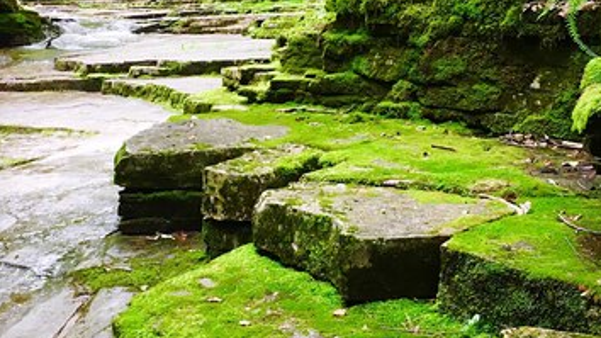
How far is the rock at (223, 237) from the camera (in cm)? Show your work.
Endpoints: (202, 239), (251, 239)
Physical span ≈ 28.4 cm
Apparent span = 251 - 202 = 49 px
Focal length ≈ 600 px
Depth = focal length × physical span / apparent span = 600 × 28.4 / 49 = 347.8 cm
